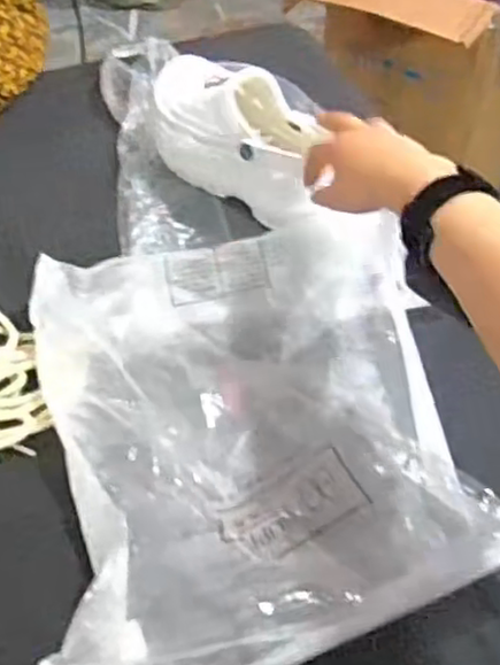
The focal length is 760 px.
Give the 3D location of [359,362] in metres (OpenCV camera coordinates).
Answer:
(0.088, 0.024, 0.615)

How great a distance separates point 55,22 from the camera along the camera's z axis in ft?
8.61

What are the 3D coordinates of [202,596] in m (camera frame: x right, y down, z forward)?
(-0.030, 0.167, 0.493)

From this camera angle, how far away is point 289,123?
0.71 metres

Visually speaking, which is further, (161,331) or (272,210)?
(272,210)

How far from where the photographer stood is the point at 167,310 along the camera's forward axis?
25.29 inches

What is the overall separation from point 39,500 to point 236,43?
0.58m

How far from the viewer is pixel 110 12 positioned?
2373 mm

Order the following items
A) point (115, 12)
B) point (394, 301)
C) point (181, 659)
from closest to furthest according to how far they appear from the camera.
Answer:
point (181, 659)
point (394, 301)
point (115, 12)

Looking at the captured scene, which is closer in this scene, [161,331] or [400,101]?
[161,331]

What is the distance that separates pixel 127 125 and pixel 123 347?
298 millimetres

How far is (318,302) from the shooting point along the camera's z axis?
0.65 m

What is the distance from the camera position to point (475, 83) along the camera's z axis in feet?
4.54

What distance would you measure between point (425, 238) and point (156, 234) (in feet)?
1.03

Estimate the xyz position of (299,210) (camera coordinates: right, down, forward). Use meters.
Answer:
(0.044, -0.109, 0.676)

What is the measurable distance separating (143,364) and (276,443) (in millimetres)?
122

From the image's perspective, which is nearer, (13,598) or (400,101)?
(13,598)

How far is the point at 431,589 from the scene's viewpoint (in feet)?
1.62

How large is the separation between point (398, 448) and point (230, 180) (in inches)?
11.93

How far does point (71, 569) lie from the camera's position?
20.69 inches

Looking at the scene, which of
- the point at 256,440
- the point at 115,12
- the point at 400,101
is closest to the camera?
the point at 256,440

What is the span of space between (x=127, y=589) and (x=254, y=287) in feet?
0.82

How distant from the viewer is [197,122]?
0.70m
